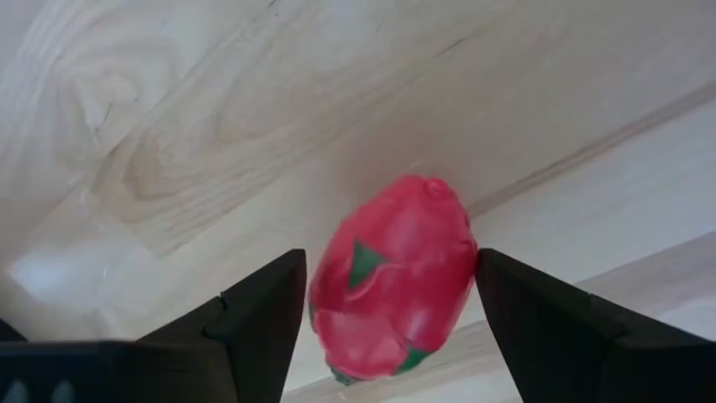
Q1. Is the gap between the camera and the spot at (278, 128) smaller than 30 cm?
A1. yes

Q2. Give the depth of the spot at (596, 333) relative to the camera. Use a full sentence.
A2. The spot at (596, 333) appears at a camera distance of 6.0 cm.

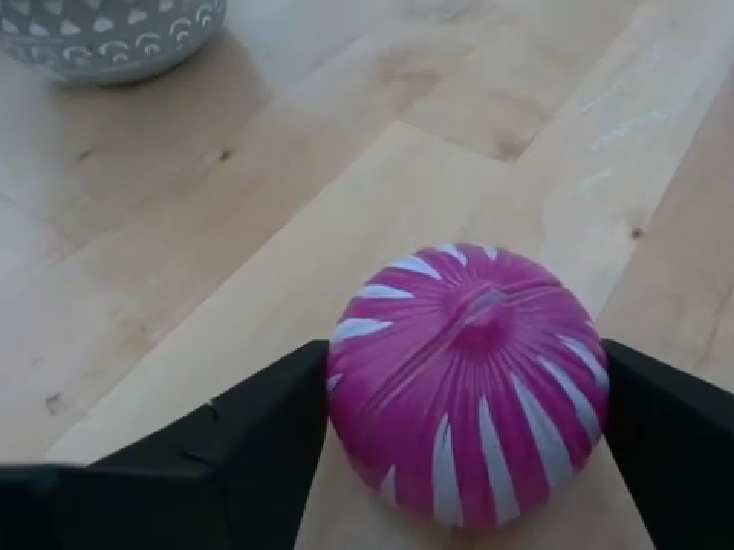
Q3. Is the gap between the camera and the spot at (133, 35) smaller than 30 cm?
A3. yes

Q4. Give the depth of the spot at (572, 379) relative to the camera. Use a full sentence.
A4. The spot at (572, 379) appears at a camera distance of 7.9 cm.

